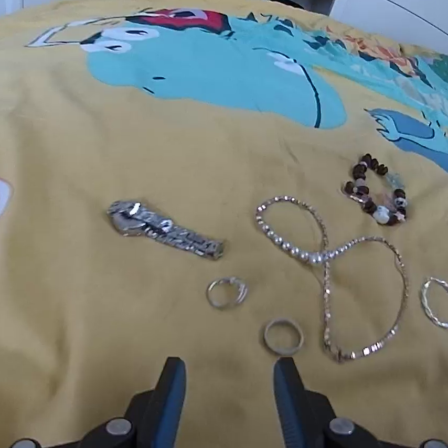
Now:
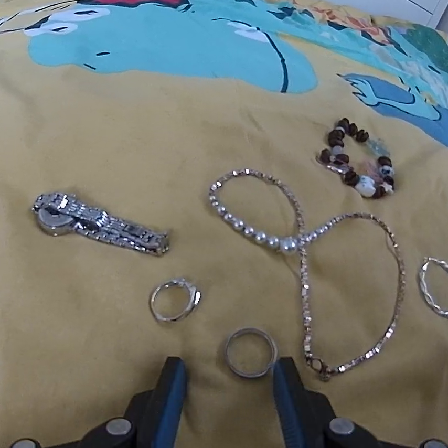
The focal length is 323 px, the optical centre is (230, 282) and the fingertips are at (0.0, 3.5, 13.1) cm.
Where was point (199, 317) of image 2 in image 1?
[245, 307]
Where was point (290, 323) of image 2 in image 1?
[314, 318]
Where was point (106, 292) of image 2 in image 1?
[171, 283]
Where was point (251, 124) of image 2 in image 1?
[289, 156]
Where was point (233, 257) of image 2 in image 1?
[273, 264]
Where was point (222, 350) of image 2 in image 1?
[262, 333]
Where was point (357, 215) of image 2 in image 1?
[372, 238]
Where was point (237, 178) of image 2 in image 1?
[278, 203]
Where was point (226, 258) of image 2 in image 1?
[267, 265]
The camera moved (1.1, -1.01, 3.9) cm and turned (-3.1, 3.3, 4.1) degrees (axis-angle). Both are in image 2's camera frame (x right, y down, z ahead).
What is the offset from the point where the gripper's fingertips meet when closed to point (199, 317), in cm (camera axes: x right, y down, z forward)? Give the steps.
Match in image 1: (245, 307)
Lens distortion: small
Corrected for the turn = (245, 307) rotated by (3.1, -3.3, -4.1) degrees = (228, 289)
Disparity in x = 228 - 199 = 29 px
Pixels from centre = 228 - 230 = -2 px
Depth = (focal length · move right - pixels from centre · move ahead) / disparity = (323 · 1.1 - (-2) · 3.9) / 29 = (355.3 - (-7.8)) / 29 = 363.1 / 29 = 12.5 cm
Right of the camera = (x - centre x) · depth / focal length = (199 - 230) · 12.5 / 323 = -1.2 cm
Down from the camera = (y - centre y) · depth / focal length = (317 - 282) · 12.5 / 323 = 1.4 cm
Offset = (right, down, depth) - fingertips = (-1.2, 1.4, 12.5) - (0.0, 3.5, 13.1) = (-1.2, -2.1, -0.6) cm
Between the fingers? no
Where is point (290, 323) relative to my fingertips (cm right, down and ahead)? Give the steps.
Match in image 1: (314, 318)
Lens distortion: small
Corrected for the turn = (314, 318) rotated by (3.1, -3.3, -4.1) degrees = (296, 295)
Disparity in y = 295 - 323 = -28 px
Pixels from centre = 295 - 282 = 13 px
Depth = (focal length · move down - pixels from centre · move ahead) / disparity = (323 · (-1.01) - 13 · 3.9) / (-28) = (-326.23 - 50.7) / (-28) = -376.93 / (-28) = 13.5 cm
Right of the camera = (x - centre x) · depth / focal length = (290 - 230) · 13.5 / 323 = 2.5 cm
Down from the camera = (y - centre y) · depth / focal length = (323 - 282) · 13.5 / 323 = 1.7 cm
Offset = (right, down, depth) - fingertips = (2.5, 1.7, 13.5) - (0.0, 3.5, 13.1) = (2.5, -1.8, 0.4) cm
Between the fingers? maybe
